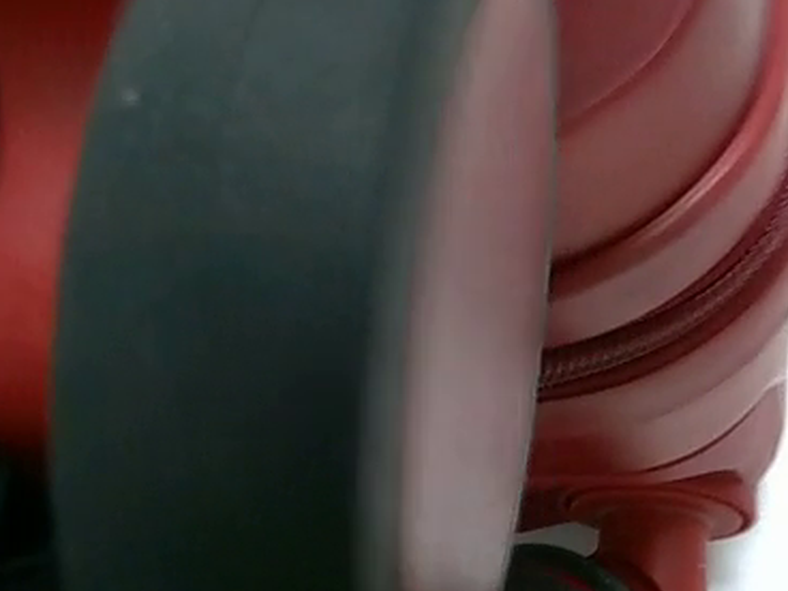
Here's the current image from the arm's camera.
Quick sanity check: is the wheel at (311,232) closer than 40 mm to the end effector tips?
No
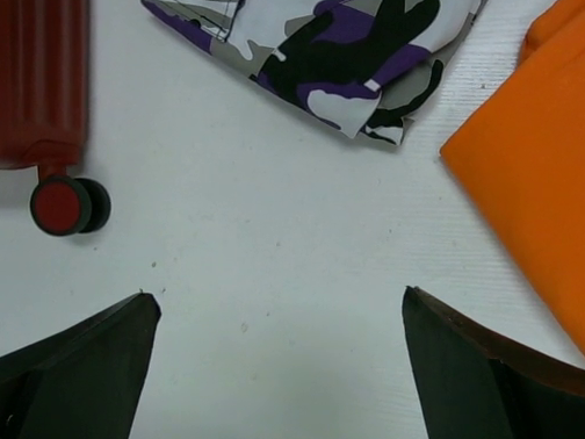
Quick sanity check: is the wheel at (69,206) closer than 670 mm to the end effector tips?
Yes
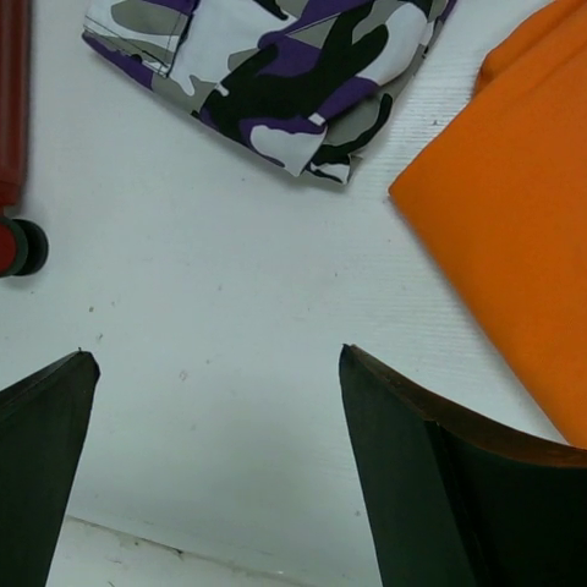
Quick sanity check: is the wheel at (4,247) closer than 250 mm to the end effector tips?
No
